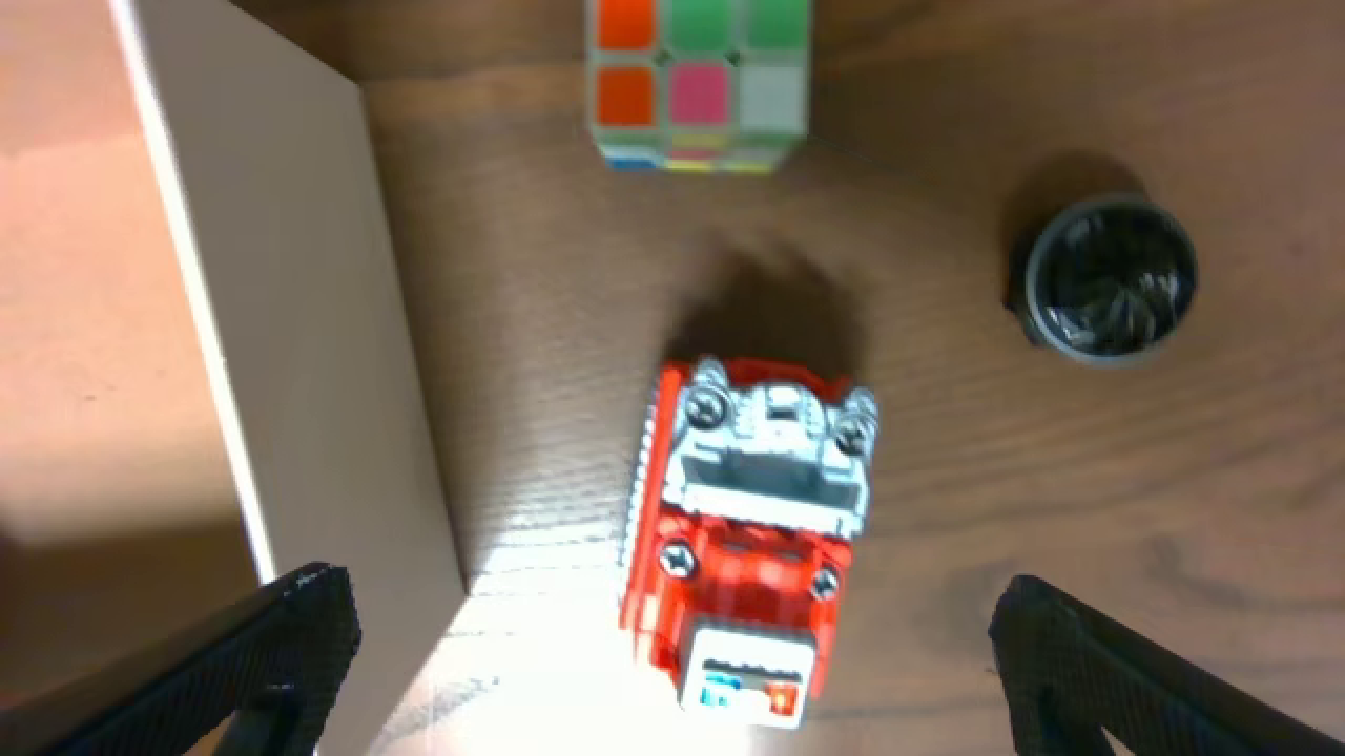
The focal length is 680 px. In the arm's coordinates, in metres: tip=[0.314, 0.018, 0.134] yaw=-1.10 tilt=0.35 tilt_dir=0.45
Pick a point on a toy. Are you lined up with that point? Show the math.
Toy: pixel (749, 496)
Spot straight below the gripper: (665, 479)
Error right in the picture ≈ 0.022 m
Error up in the picture ≈ -0.003 m
Picture right, in the arm's axes = (cos(yaw), sin(yaw)) = (cos(-1.10), sin(-1.10)) = (0.454, -0.891)
Picture up, in the arm's axes = (-sin(yaw), cos(yaw)) = (0.891, 0.454)
Move = error right * picture right + error up * picture up = 0.022 * (0.454, -0.891) + (-0.003) * (0.891, 0.454) = (0.007, -0.021) m
Goal = tip + move = (0.314, 0.018) + (0.007, -0.021) = (0.321, -0.003) m
Length of the move = sqrt(0.007^2 + (-0.021)^2) = 0.022 m
Lined up (within 0.02 m)? 0.022 >= 0.02, so no
